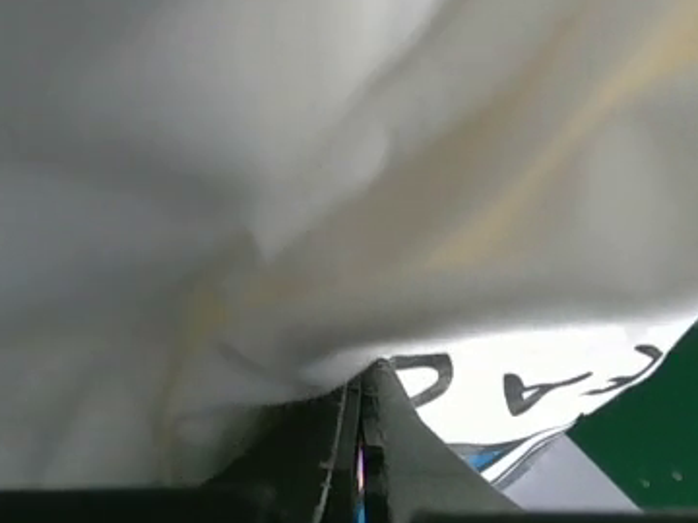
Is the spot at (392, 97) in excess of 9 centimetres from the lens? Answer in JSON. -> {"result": true}
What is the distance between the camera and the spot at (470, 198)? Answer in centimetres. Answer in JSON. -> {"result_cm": 12.9}
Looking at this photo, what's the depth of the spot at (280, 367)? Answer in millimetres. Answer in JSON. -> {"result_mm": 117}
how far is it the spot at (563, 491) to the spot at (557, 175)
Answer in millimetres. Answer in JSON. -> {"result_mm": 883}
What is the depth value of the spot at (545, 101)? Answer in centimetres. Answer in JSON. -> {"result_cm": 13.0}
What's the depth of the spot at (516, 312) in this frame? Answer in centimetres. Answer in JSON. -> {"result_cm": 13.2}
